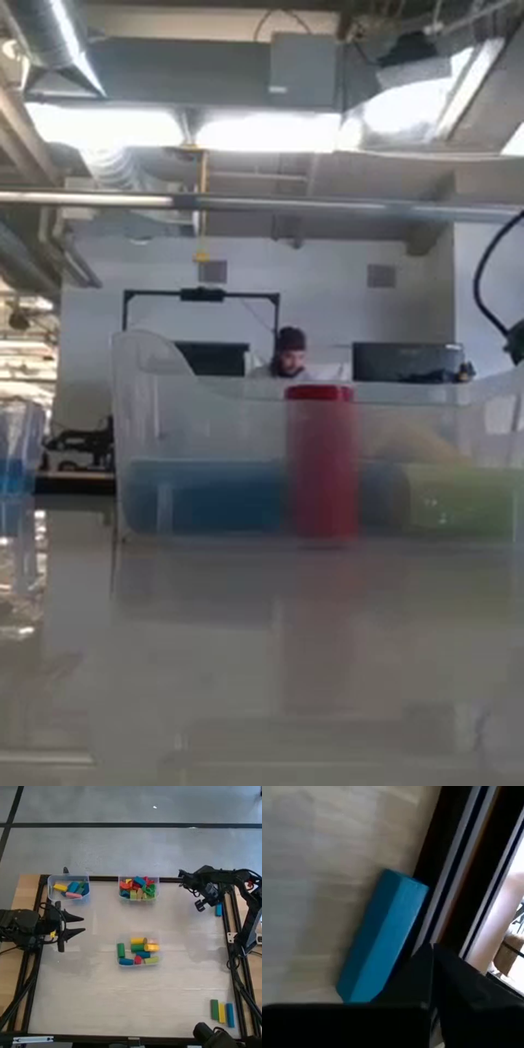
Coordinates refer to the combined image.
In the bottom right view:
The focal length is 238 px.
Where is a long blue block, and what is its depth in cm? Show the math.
Position in the image: (384, 934)
Opposite edges: (356, 930), (400, 949)
Size in pixels = sqrt((400 - 356)^2 + (949 - 930)^2) = 48 px
True size ≈ 3.0 cm
Depth = focal length * true size / size in pixels = 238 * 3.0 / 48 = 14.9 cm
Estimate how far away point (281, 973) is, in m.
0.120
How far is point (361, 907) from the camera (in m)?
0.134
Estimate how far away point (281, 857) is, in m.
0.097
